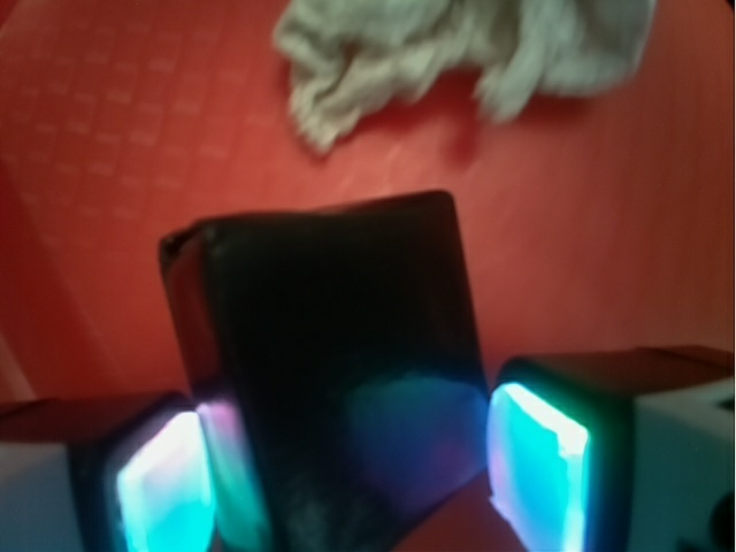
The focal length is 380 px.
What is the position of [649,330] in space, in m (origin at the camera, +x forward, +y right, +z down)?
(0.088, 0.073, 0.012)

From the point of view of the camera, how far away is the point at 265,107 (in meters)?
0.087

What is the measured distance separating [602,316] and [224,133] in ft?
0.325

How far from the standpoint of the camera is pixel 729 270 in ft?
0.288

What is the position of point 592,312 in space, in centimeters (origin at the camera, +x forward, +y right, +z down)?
(8.8, 5.8, 0.7)

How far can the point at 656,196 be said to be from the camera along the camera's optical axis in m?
0.088

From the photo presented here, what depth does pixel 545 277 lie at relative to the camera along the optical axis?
0.088 meters

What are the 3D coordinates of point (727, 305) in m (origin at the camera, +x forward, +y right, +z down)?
(0.088, 0.098, 0.006)

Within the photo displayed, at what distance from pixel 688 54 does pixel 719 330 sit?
0.240 feet

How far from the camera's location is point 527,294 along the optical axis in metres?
0.088

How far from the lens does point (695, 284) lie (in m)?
0.088

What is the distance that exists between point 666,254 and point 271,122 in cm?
10.1

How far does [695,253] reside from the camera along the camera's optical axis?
8.8cm

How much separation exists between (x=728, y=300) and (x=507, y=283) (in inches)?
2.43

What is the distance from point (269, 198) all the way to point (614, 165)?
0.083 m

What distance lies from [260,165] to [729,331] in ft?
0.414

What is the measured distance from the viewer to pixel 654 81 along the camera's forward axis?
8.7 centimetres

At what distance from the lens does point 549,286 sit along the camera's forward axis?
8.8cm
